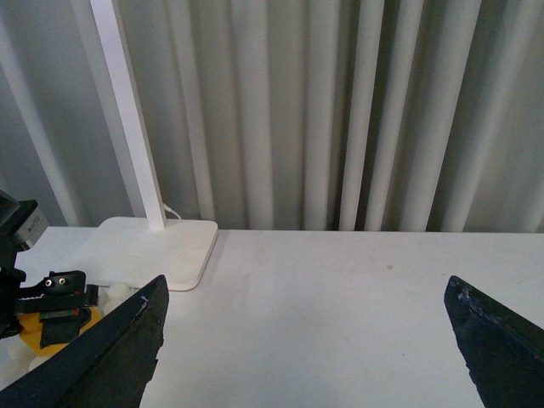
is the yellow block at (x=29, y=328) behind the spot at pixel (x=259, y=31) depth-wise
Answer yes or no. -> No.
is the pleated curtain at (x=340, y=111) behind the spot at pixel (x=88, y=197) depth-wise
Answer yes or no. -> No.
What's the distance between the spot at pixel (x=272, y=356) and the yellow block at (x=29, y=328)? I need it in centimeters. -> The distance is about 23.9 cm.
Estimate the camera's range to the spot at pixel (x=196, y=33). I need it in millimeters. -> That's 501 mm.
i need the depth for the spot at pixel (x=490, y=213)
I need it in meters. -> 0.630 m.
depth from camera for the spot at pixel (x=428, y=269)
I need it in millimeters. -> Depth: 512 mm.
